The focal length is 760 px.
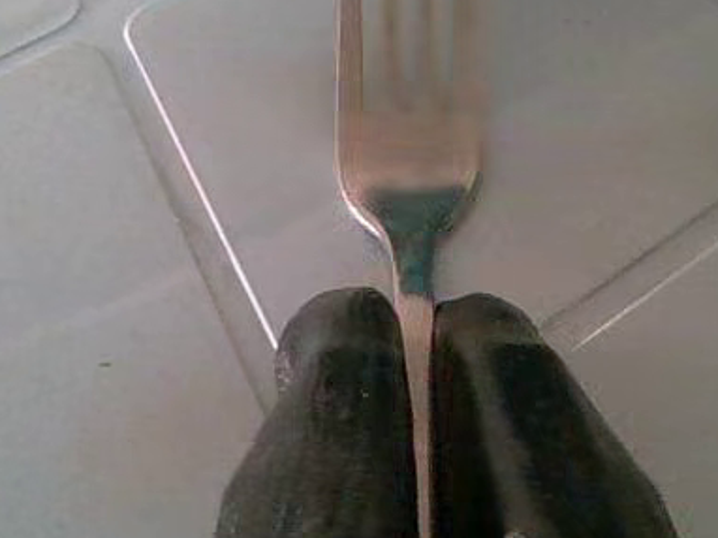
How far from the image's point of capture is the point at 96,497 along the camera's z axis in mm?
101

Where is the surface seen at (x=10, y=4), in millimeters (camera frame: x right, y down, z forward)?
(-70, -53, 152)

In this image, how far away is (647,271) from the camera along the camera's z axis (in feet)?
0.388

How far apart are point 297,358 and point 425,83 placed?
0.069m

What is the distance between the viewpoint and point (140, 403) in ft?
0.355

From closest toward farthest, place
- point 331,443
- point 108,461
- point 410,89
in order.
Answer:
point 331,443 → point 108,461 → point 410,89

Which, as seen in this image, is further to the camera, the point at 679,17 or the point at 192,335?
the point at 679,17

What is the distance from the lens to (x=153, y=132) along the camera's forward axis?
134mm

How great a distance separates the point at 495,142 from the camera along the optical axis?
0.129 meters

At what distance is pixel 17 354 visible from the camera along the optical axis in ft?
0.371

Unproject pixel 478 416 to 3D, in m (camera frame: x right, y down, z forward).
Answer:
(0.011, 0.014, 0.070)

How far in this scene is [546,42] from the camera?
140mm

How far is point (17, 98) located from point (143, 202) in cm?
3.6

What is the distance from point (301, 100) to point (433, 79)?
0.023 metres

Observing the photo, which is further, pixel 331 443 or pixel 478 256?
pixel 478 256

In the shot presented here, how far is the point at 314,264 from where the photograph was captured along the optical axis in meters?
0.118

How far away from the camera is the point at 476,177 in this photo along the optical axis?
12.4 centimetres

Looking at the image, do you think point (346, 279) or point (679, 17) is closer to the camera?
point (346, 279)

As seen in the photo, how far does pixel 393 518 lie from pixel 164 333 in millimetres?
63

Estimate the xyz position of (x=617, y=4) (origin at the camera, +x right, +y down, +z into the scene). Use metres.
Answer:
(0.049, -0.050, 0.147)

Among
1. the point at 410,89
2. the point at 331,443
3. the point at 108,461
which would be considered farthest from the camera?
the point at 410,89

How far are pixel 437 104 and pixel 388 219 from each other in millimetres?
24
